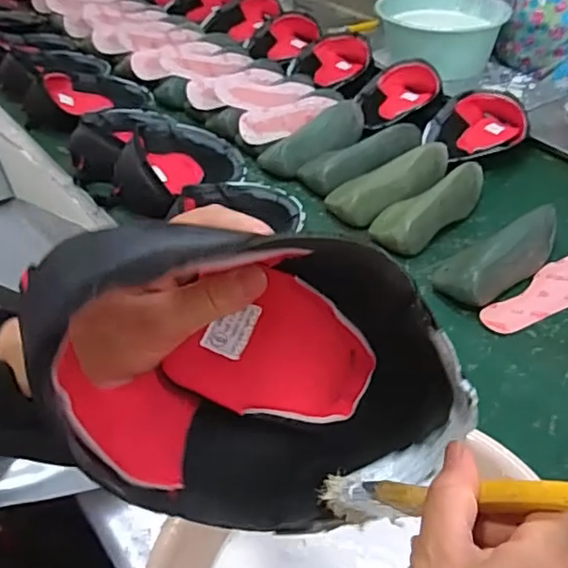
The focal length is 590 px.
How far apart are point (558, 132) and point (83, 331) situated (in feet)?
4.813

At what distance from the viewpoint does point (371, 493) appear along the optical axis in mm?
301

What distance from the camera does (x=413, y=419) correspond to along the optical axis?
35.7 centimetres

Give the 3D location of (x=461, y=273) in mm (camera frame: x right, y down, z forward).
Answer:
(256, -11, 823)

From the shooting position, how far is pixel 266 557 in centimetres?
47.5

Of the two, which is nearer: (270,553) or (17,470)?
(270,553)

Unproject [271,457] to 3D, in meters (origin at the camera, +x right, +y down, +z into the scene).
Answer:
(-0.005, 0.098, 0.322)

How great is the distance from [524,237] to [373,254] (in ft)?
2.181

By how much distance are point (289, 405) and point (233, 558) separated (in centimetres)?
23.0

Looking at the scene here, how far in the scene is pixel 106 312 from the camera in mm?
311

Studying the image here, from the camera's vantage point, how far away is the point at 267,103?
1.255 meters

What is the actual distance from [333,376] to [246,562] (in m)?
0.232

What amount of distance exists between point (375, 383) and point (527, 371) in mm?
475

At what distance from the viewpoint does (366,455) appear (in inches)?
13.87

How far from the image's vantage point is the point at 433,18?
1.595m

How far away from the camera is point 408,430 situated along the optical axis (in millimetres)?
361

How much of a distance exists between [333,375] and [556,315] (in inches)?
23.86

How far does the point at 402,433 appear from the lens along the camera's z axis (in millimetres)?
360

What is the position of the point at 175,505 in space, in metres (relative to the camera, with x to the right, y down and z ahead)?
(-0.051, 0.110, 0.290)
